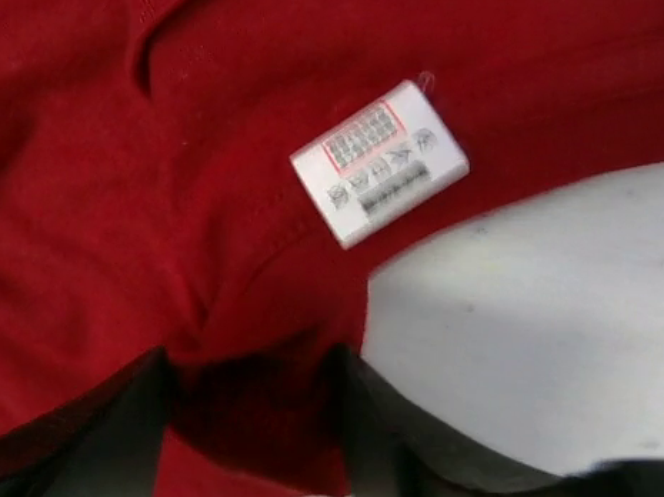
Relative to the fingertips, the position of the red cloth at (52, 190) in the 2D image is higher.
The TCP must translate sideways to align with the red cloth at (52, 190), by 54 mm to the left.
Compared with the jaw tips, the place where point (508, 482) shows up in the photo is lower.
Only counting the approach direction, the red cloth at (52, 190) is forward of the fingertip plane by 37 mm.
